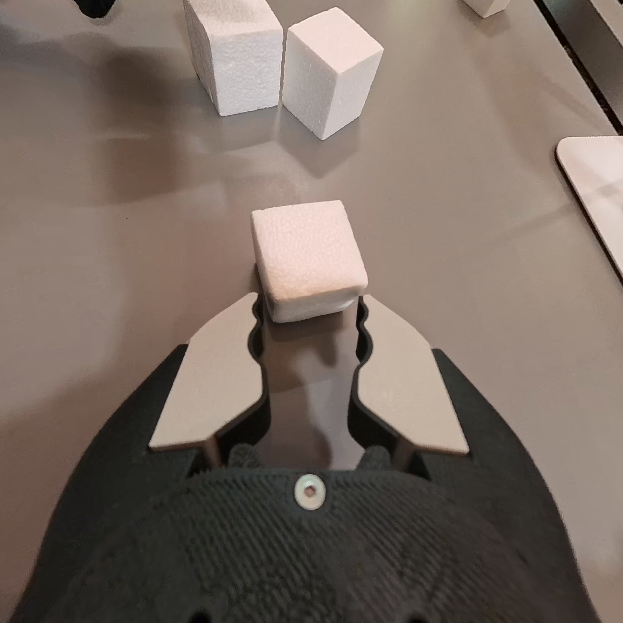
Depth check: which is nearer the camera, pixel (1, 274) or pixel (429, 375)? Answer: Depth-wise, of pixel (1, 274) and pixel (429, 375), the nearer is pixel (429, 375).
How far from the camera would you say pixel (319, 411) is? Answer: Seen from the camera, pixel (319, 411) lies at a depth of 0.154 meters.
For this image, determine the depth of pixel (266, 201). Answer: Looking through the camera, pixel (266, 201) is about 0.188 meters away.
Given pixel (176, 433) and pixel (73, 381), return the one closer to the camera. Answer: In the comparison between pixel (176, 433) and pixel (73, 381), the closer to the camera is pixel (176, 433).
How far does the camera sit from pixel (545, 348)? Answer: In this image, the depth of pixel (545, 348) is roughly 0.196 meters.
